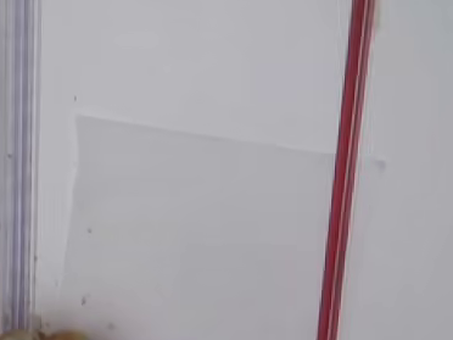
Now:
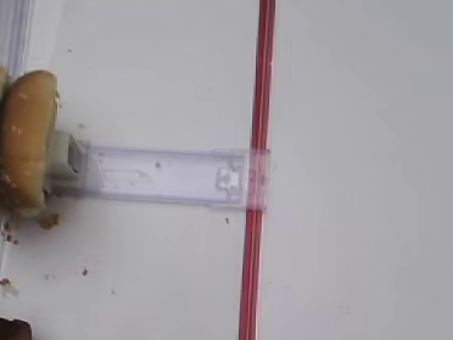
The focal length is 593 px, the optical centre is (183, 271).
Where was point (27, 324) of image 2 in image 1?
out of view
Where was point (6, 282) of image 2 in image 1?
out of view
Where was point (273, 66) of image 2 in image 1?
[350, 250]
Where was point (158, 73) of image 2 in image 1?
[205, 259]
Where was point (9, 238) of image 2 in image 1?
out of view
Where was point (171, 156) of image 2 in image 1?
out of view
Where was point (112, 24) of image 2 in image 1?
[144, 192]
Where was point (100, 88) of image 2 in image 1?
[132, 278]
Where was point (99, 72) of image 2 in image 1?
[130, 257]
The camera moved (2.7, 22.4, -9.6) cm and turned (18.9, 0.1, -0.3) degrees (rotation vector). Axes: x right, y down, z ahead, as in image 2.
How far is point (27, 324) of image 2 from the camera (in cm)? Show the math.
Match in image 1: out of view, so can't triangulate
Depth ≈ 33.6 cm
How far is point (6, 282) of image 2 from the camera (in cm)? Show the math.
Match in image 1: out of view, so can't triangulate
Depth ≈ 37.0 cm
